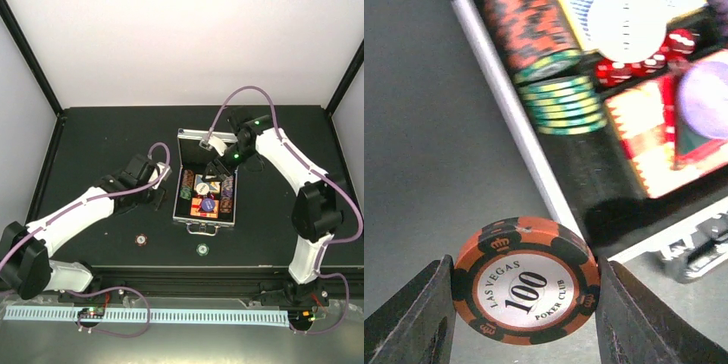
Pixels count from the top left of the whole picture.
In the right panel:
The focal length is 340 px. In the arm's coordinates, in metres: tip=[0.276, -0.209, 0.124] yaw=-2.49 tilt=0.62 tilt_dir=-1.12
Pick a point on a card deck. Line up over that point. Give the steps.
Card deck: at (652, 138)
Spot straight below the gripper: (525, 279)
Gap right in the image ≈ 0.088 m
Gap up in the image ≈ 0.065 m
Image right, in the arm's axes = (cos(yaw), sin(yaw)) = (cos(-2.49), sin(-2.49)) = (-0.795, -0.606)
Image up, in the arm's axes = (-sin(yaw), cos(yaw)) = (0.606, -0.795)
Move = gap right · image right + gap up · image up = 0.088 · (-0.795, -0.606) + 0.065 · (0.606, -0.795) = (-0.031, -0.105) m
Goal = tip + move = (0.276, -0.209) + (-0.031, -0.105) = (0.245, -0.314) m
Length of the move = √((-0.031)² + (-0.105)²) = 0.109 m
Lined up already (within 0.02 m)? 0.109 ≥ 0.02, so no
